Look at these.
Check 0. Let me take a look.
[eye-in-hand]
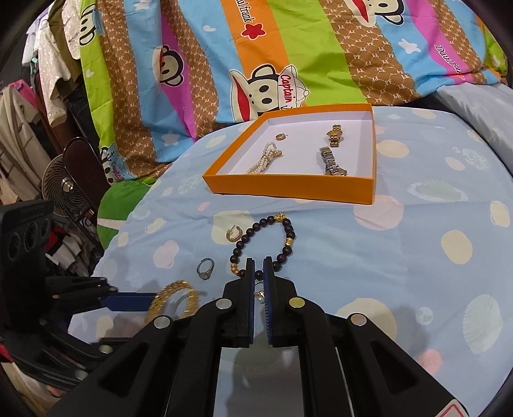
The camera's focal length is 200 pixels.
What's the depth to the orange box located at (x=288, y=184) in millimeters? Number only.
194
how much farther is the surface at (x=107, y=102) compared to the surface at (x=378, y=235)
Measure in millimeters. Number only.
268
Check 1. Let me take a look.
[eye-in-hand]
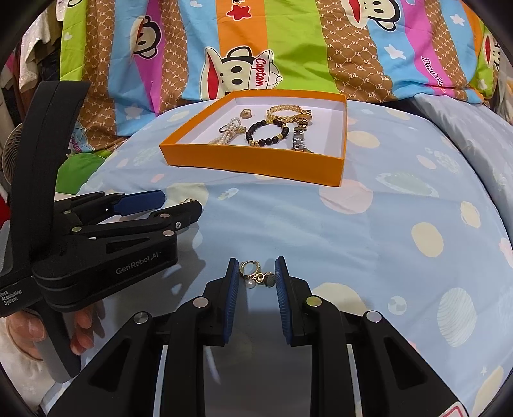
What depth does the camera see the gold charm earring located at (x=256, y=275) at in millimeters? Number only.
124
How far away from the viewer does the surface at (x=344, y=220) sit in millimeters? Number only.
143
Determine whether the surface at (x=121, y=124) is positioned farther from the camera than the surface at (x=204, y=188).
yes
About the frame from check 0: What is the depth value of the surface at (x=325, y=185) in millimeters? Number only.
172
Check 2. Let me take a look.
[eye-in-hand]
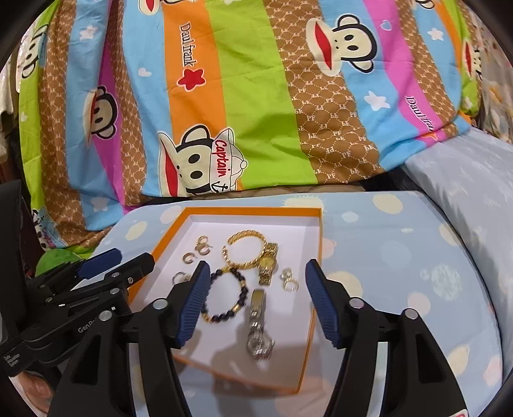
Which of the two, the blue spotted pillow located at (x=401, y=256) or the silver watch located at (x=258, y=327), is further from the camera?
blue spotted pillow
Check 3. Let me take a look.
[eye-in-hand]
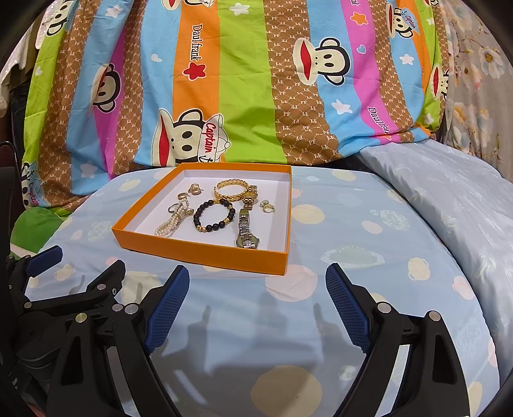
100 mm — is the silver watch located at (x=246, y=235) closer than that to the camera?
no
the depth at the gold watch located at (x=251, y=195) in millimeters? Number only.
282
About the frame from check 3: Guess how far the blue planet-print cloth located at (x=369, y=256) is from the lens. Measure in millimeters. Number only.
193
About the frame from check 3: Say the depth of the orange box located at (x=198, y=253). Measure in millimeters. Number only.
182
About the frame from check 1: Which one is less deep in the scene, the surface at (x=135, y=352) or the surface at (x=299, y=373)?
surface at (x=135, y=352)
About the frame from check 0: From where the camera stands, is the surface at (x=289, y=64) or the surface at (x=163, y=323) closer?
surface at (x=163, y=323)
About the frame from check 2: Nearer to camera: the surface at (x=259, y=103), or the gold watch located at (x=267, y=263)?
gold watch located at (x=267, y=263)
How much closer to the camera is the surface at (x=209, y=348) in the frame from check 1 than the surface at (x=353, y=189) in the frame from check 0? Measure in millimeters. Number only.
62
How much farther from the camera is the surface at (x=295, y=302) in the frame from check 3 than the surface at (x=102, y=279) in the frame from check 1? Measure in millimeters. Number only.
93
